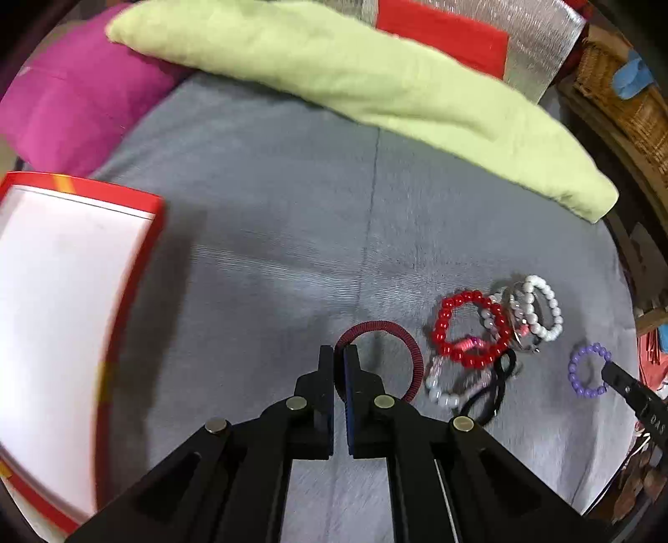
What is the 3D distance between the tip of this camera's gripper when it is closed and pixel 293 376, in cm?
3.1

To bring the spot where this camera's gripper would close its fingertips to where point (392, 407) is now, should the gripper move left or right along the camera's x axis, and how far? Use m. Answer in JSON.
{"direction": "right", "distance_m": 0.020}

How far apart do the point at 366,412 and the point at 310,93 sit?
0.308m

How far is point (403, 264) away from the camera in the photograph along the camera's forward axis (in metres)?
0.186

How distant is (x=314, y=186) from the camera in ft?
0.670

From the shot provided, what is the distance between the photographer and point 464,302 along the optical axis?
17.7cm

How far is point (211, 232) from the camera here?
0.171 meters

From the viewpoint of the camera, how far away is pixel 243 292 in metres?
0.158

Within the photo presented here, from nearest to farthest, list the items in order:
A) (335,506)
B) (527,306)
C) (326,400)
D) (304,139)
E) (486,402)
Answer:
(326,400), (335,506), (486,402), (527,306), (304,139)

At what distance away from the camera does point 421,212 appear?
0.212 metres

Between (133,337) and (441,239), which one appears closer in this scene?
(133,337)

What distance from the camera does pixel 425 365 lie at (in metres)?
0.156

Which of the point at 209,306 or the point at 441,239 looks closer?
the point at 209,306

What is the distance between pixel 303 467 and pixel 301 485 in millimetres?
12

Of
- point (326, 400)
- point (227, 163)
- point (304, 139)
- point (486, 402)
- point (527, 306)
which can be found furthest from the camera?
point (304, 139)

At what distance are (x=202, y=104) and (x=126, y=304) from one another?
11.14 inches

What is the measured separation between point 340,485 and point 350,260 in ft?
0.490

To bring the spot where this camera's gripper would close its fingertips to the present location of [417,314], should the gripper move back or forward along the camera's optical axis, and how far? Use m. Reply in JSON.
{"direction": "forward", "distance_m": 0.040}

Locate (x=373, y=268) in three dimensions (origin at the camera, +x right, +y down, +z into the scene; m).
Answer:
(0.028, -0.013, 0.181)

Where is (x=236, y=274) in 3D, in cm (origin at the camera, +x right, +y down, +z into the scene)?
(-6.4, -0.8, 16.2)

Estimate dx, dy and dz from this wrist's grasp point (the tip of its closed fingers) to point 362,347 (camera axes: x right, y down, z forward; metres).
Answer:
(0.018, 0.003, 0.026)

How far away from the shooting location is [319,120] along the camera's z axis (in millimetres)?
252

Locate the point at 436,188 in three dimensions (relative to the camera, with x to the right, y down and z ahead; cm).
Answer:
(10.4, -9.9, 23.1)

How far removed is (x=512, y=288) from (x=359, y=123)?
0.247 m

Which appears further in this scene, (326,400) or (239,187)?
(239,187)

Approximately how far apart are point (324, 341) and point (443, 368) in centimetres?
8.3

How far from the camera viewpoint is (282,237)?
0.588 ft
